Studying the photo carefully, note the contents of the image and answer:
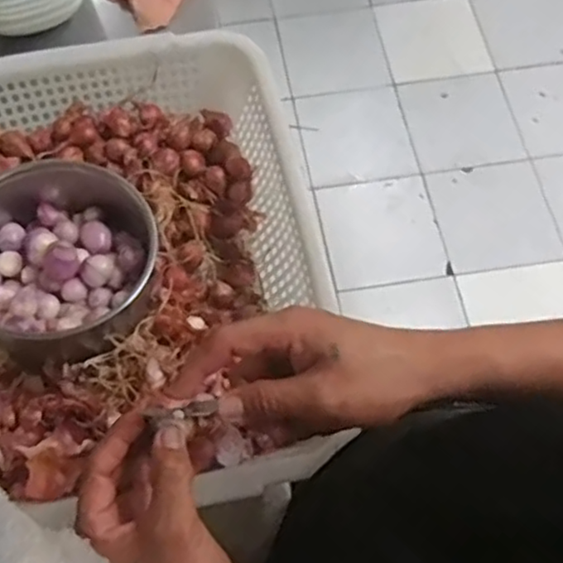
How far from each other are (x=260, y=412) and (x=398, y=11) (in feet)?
5.757

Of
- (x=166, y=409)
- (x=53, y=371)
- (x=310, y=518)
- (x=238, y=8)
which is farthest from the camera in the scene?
(x=238, y=8)

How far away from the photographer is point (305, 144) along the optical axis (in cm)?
173.2

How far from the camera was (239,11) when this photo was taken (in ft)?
6.686

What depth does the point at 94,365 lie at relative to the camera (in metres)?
0.556

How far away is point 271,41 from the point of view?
189.3 cm

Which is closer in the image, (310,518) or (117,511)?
(117,511)

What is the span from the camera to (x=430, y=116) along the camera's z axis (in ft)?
5.816

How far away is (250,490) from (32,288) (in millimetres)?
265

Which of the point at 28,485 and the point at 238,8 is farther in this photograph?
the point at 238,8

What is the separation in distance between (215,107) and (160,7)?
195 mm

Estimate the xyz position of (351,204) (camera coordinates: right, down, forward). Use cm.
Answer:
(18.0, -20.2, 167.3)

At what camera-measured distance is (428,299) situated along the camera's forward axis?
160.3 centimetres

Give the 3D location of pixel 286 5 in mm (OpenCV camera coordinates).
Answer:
(12, -867, 1964)

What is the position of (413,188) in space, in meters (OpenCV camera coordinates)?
(0.341, -0.245, 1.683)

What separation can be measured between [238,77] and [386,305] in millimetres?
1037

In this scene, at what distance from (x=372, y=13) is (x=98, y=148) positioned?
152.4 centimetres

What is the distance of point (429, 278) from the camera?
5.280ft

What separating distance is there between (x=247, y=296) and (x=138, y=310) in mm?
111

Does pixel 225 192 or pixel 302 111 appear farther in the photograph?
pixel 302 111

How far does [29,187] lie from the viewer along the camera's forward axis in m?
0.610

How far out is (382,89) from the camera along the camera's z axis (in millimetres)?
1801

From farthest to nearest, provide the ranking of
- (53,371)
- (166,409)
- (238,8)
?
(238,8) → (53,371) → (166,409)
